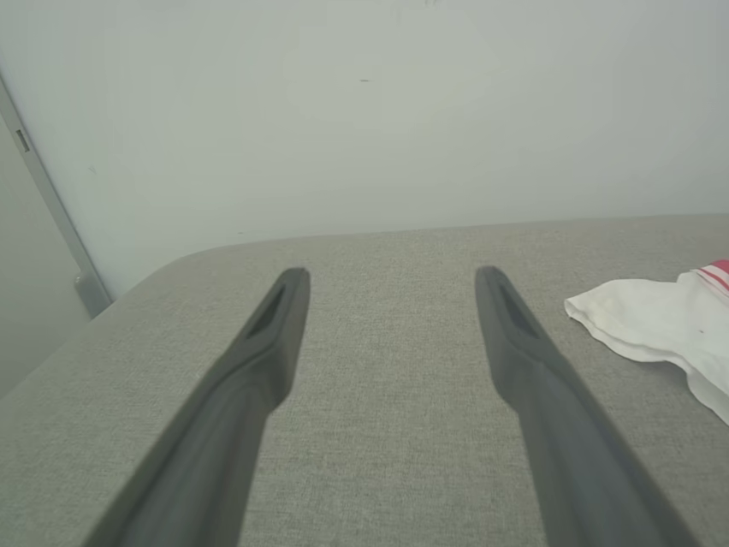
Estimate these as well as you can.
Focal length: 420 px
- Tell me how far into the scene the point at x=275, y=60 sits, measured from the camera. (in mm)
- Around 613 millimetres.
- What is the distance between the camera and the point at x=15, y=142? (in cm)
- Around 73.1 centimetres.
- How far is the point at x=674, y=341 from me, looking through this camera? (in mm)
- Around 245 millimetres.
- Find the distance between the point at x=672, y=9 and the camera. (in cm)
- Around 47.5 centimetres.
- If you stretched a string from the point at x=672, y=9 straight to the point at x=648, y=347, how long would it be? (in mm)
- Around 500 millimetres.
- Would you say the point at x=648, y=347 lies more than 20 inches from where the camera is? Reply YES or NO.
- NO.
